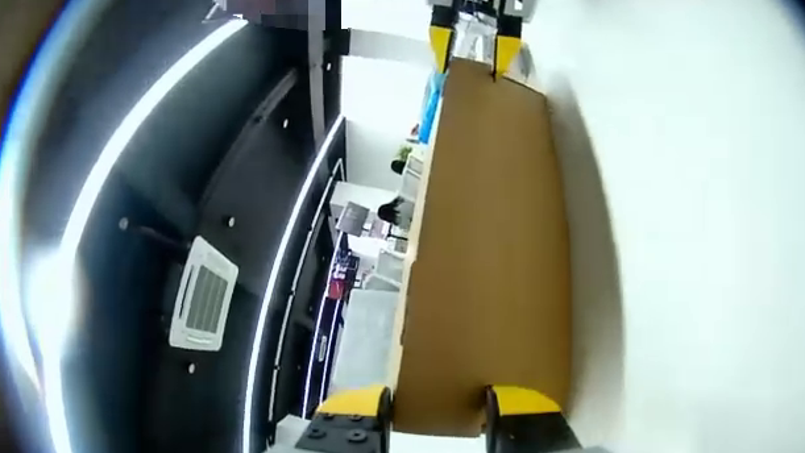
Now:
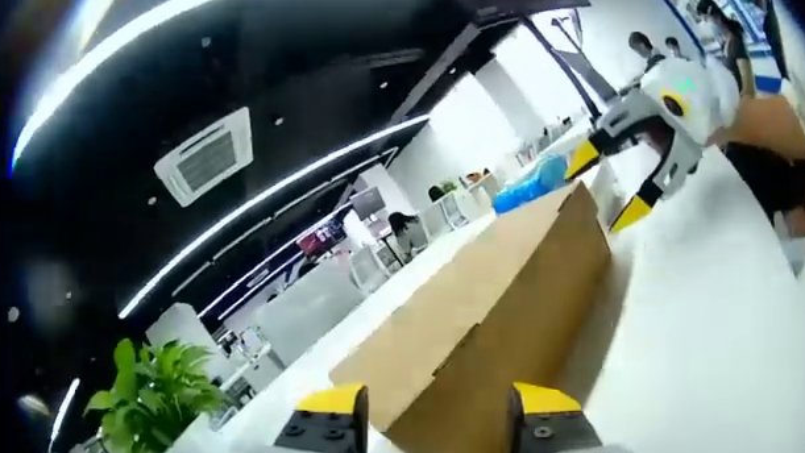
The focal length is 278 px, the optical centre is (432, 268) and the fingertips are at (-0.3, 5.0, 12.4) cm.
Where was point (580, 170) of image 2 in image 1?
[447, 54]
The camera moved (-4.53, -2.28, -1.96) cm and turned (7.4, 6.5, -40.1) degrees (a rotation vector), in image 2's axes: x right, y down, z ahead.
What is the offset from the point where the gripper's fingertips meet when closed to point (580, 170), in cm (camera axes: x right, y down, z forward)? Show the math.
In image 1: (447, 54)
Lens distortion: too large to triangulate
Estimated depth: about 23.4 cm
Right of the camera: about 14.6 cm
Down from the camera: about -9.6 cm
From the fingertips = (right, down, depth) - fingertips = (14.6, -9.6, 23.4) - (-0.3, 5.0, 12.4) = (14.9, -14.6, 11.0) cm
Is that point where the fingertips would close? no
